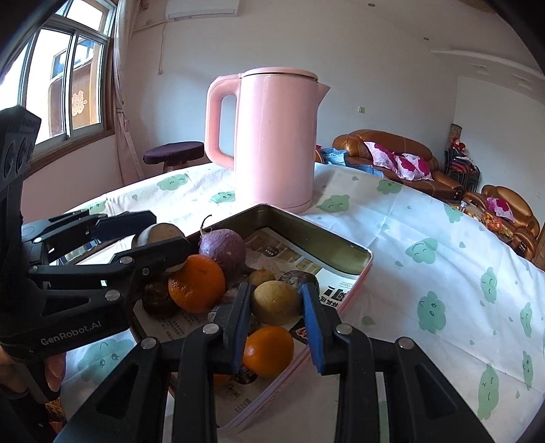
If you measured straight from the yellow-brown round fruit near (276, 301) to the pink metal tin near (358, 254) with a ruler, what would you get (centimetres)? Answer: 12.7 cm
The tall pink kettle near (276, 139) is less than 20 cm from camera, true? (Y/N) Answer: N
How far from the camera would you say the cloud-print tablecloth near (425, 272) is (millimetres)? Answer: 223 mm
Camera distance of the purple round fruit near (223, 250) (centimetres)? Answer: 17.9 cm
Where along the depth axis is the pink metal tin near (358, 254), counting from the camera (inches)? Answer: 7.7 in
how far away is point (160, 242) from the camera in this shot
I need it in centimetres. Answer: 11.3 cm
